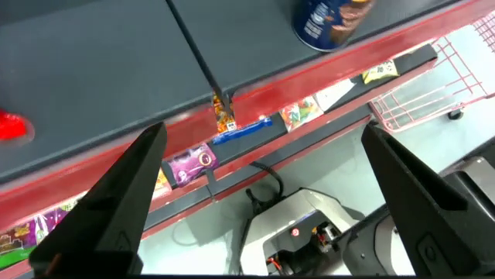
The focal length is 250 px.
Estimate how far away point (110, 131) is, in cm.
21.0
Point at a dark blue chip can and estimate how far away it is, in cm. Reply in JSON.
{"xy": [327, 18], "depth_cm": 22.9}
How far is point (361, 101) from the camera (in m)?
0.797
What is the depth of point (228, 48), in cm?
25.2
